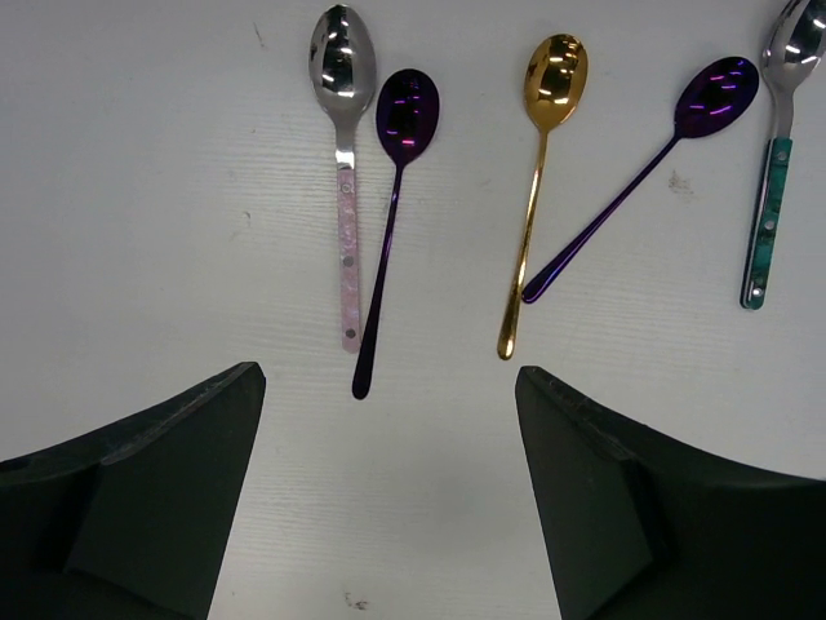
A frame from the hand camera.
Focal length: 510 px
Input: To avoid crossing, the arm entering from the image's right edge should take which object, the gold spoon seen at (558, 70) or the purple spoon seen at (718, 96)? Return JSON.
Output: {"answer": "the purple spoon"}
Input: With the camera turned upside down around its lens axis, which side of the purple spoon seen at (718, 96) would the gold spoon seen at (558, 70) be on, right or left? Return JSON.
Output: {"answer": "right"}
